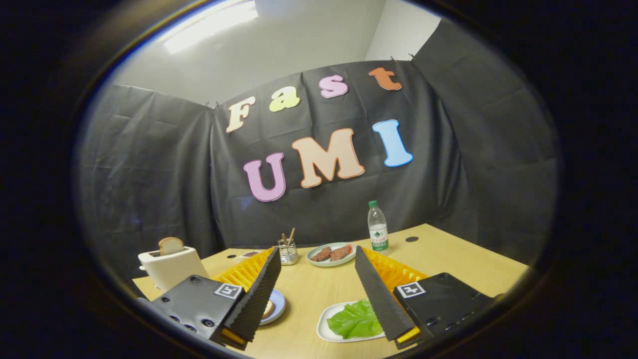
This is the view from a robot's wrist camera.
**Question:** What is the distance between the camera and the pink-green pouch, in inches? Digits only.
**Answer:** not found

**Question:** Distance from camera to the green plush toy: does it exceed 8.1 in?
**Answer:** green plush toy not visible

